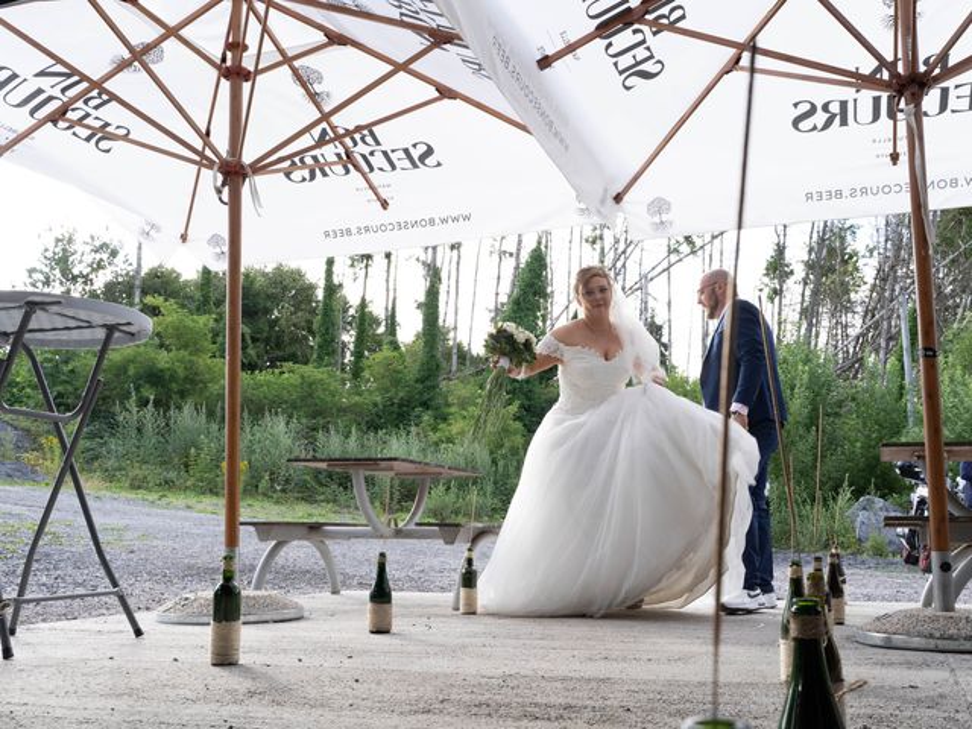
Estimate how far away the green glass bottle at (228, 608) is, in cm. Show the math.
Edges: (228, 549), (224, 667)
Actual size: about 29.7 cm
Apparent size = sqrt((228 - 224)^2 + (667 - 549)^2) = 118 px
Focal length: about 1050 px
Distance = focal length * actual size / apparent size = 1050 * 29.7 / 118 = 264.3 cm
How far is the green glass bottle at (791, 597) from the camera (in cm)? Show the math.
Edges: (799, 560), (781, 681)
Actual size: about 24.0 cm
Apparent size = sqrt((799 - 781)^2 + (681 - 560)^2) = 122 px
Distance = focal length * actual size / apparent size = 1050 * 24.0 / 122 = 206.6 cm
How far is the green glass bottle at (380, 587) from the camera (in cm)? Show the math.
Edges: (382, 551), (380, 634)
Actual size: about 28.0 cm
Apparent size = sqrt((382 - 380)^2 + (634 - 551)^2) = 83 px
Distance = focal length * actual size / apparent size = 1050 * 28.0 / 83 = 354.2 cm
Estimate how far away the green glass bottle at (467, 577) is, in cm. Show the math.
Edges: (468, 547), (468, 615)
Actual size: about 28.8 cm
Apparent size = 615 - 547 = 68 px
Distance = focal length * actual size / apparent size = 1050 * 28.8 / 68 = 444.7 cm
